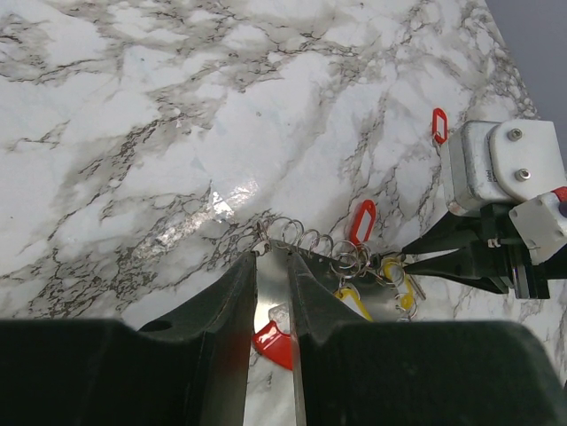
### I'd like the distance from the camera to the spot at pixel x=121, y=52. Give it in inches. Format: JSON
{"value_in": 8.9}

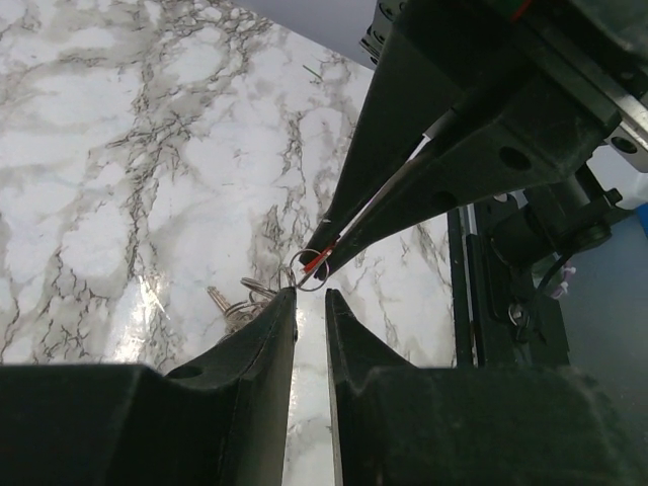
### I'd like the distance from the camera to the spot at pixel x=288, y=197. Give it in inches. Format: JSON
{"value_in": 15.6}

